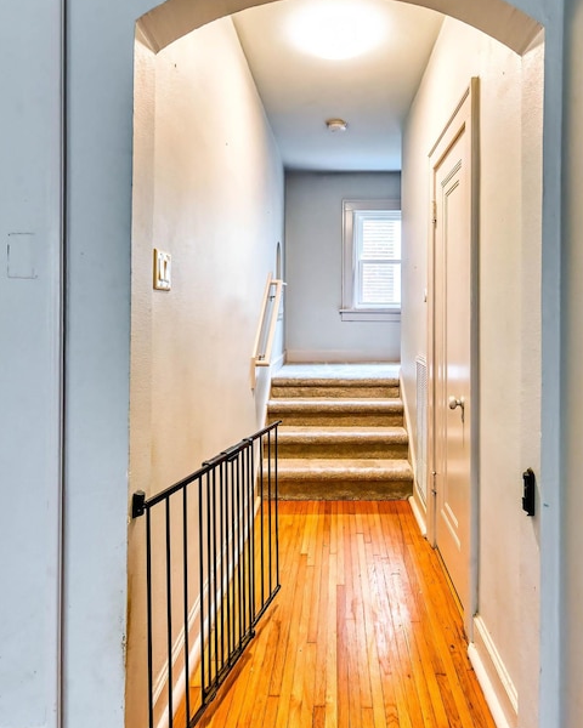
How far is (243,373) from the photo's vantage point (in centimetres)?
347

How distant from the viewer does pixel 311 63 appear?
11.6 ft

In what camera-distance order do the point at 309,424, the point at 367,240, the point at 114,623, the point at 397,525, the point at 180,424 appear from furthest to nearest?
the point at 367,240 → the point at 309,424 → the point at 397,525 → the point at 180,424 → the point at 114,623

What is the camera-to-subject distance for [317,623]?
7.70 feet

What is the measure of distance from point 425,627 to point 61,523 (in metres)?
1.61

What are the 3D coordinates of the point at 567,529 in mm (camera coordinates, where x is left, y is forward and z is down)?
(-619, 1233, 372)

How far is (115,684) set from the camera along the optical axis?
4.27 feet

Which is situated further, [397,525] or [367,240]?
[367,240]

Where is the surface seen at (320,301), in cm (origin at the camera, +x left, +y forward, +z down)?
(-34, 658, -71)

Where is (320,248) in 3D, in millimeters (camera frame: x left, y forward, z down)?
(-333, 6555, -1310)

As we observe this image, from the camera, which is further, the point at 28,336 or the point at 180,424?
the point at 180,424

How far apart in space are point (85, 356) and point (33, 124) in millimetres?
536

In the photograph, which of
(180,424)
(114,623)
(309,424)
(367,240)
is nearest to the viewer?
(114,623)

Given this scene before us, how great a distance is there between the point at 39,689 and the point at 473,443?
5.24 ft

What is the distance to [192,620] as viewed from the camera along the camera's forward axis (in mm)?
2097

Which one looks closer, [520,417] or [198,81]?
[520,417]

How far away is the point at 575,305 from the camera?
1.22m

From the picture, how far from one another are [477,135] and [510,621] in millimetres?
1738

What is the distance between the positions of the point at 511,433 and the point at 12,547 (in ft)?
4.49

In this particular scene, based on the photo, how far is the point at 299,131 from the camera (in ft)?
16.3

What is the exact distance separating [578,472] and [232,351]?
84.4 inches

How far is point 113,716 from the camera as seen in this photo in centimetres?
130

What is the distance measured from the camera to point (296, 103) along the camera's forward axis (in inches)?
168
